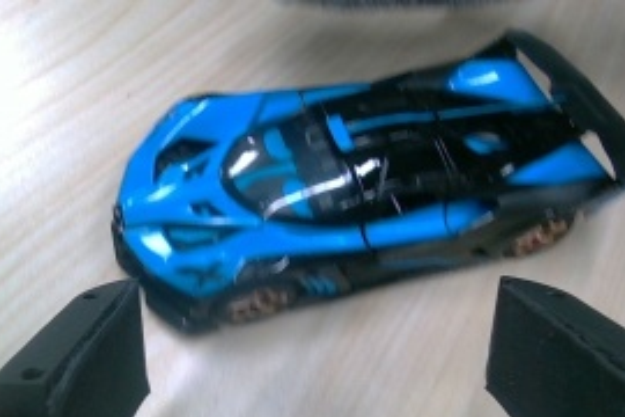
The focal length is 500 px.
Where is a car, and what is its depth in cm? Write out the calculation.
Position in the image: (311, 193)
Edge pixels: (113, 235), (617, 113)
Apparent span = sqrt((617 - 113)^2 + (235 - 113)^2) = 519 px
Real span ≈ 15.0 cm
Depth = focal length * real span / apparent span = 500 * 15.0 / 519 = 14.5 cm
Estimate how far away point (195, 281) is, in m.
0.124
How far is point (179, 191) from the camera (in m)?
0.136
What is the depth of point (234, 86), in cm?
18.9
